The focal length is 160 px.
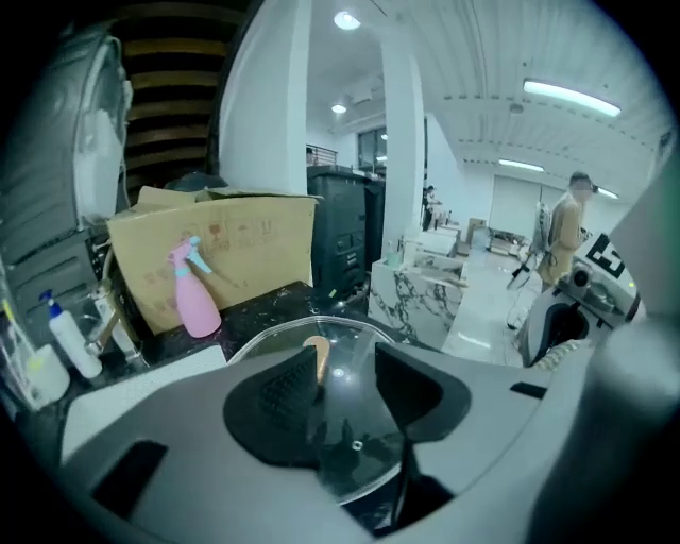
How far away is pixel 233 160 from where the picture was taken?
1094 millimetres

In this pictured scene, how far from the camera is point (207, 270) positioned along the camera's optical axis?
0.268 metres

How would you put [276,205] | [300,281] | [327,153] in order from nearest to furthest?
[276,205] < [300,281] < [327,153]

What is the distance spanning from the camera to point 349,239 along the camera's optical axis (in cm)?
113.4

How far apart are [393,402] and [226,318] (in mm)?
419

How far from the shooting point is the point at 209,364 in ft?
0.742

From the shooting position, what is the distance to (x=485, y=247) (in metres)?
4.092

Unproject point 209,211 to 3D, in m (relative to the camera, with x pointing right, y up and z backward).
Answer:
(-0.273, 0.119, -0.270)

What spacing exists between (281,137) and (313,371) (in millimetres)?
837

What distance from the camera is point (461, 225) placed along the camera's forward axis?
445.0cm

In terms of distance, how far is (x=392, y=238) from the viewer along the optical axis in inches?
50.29

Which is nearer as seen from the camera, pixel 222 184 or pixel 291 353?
pixel 291 353

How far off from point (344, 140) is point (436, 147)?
351.7cm

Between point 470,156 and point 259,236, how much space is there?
5715 millimetres

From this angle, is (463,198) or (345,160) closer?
(463,198)

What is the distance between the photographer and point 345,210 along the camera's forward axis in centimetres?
105.1

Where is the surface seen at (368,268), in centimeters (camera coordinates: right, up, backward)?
(25.2, 0.6, -147.7)
